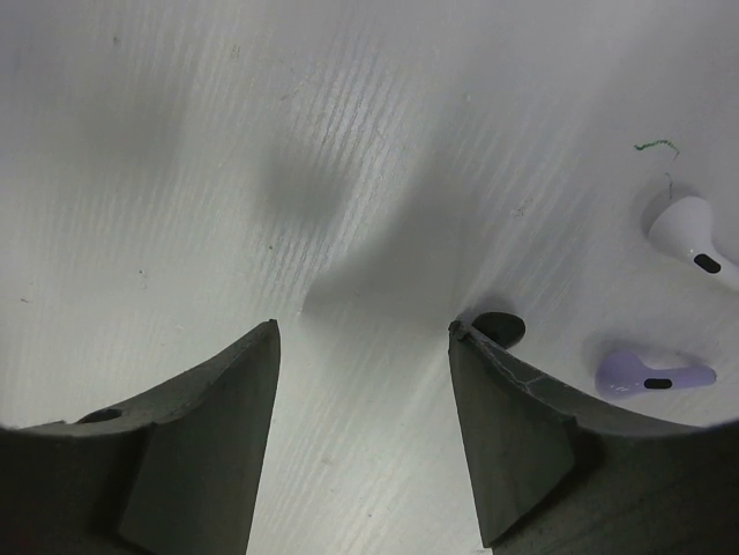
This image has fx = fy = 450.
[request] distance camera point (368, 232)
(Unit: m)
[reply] 0.147 meters
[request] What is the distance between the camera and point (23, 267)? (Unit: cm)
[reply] 18.8 centimeters
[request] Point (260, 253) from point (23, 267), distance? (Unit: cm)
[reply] 11.1 centimeters
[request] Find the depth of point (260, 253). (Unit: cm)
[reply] 15.9 centimeters
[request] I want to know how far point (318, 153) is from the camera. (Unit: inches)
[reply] 5.6 inches
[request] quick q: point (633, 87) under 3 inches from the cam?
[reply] no
